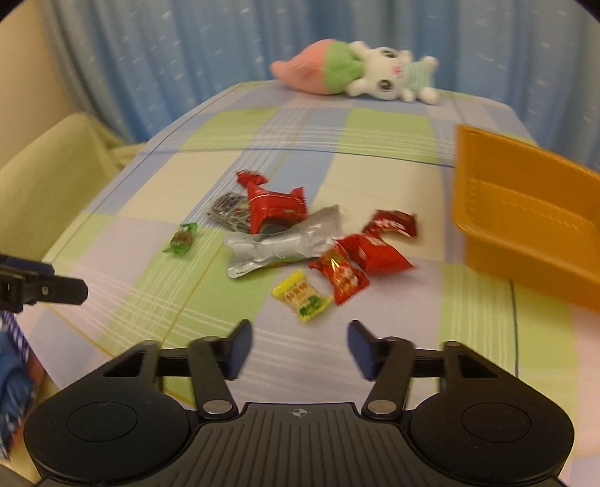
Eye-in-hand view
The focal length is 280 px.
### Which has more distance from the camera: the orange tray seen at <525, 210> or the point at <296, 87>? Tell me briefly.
The point at <296, 87> sits farther back.

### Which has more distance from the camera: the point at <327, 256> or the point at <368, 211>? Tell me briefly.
The point at <368, 211> sits farther back.

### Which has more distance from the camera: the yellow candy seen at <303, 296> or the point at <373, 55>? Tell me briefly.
The point at <373, 55> sits farther back.

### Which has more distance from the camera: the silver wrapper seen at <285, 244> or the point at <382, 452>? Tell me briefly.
The silver wrapper seen at <285, 244> sits farther back.

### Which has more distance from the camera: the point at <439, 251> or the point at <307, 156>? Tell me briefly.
The point at <307, 156> sits farther back.

